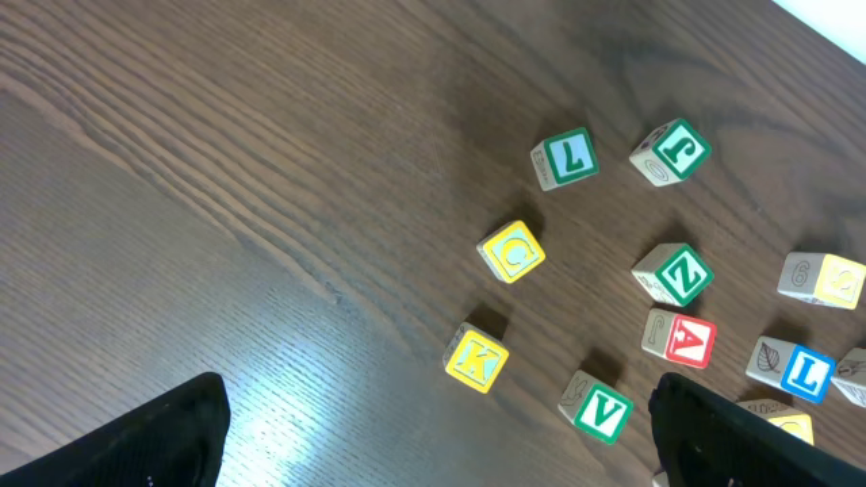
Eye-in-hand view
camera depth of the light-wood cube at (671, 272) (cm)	27.9
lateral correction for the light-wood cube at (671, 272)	right
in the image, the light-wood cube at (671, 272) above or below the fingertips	above
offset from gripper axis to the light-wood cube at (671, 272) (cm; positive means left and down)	(-15.0, 6.7)
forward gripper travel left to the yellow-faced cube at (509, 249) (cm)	17.3
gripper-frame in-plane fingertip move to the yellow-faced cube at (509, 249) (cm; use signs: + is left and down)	(-4.5, 5.1)
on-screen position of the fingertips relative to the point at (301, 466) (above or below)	above
